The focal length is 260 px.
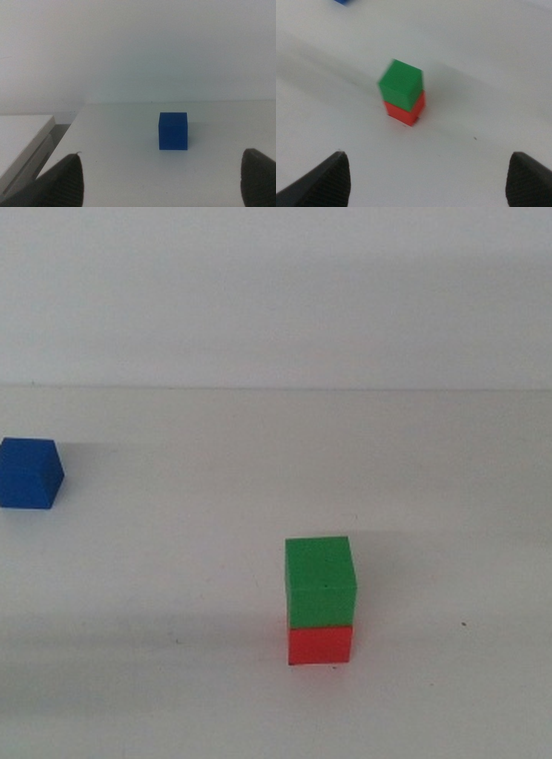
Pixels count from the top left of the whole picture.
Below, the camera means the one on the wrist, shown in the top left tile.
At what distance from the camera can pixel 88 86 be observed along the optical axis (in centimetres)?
63.4

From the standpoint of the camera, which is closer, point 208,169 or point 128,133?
point 208,169

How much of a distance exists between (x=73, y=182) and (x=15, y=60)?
586 mm

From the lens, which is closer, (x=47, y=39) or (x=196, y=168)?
(x=196, y=168)

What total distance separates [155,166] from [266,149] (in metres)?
0.191

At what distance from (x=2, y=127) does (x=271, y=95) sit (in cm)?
60.4

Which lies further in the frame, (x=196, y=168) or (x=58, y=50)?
(x=58, y=50)

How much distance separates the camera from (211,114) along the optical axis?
56.2 centimetres

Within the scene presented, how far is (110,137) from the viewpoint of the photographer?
50.2cm

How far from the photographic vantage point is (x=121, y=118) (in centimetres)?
57.2

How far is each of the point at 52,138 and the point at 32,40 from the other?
8.74 inches

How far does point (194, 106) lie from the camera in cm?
60.2

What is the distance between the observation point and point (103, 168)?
42.1cm

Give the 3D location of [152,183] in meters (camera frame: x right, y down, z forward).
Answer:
(0.021, 0.116, 0.381)

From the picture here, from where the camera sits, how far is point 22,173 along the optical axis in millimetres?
465

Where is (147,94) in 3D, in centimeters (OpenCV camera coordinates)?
(2.3, -2.3, 62.7)

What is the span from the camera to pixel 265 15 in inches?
20.73

